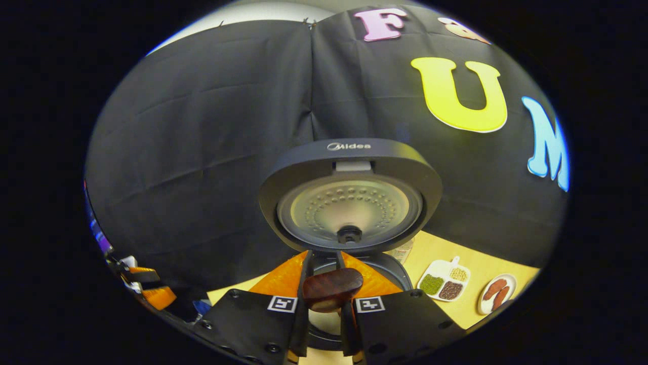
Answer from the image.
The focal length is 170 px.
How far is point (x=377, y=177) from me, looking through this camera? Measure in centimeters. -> 14.5 centimeters
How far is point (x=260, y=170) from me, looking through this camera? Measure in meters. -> 0.864 meters
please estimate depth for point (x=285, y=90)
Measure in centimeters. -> 85.2 centimeters
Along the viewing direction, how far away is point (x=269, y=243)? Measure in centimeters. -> 92.8 centimeters
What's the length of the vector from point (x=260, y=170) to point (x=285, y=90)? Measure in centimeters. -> 60.9 centimeters
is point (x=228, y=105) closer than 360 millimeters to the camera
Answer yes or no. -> no
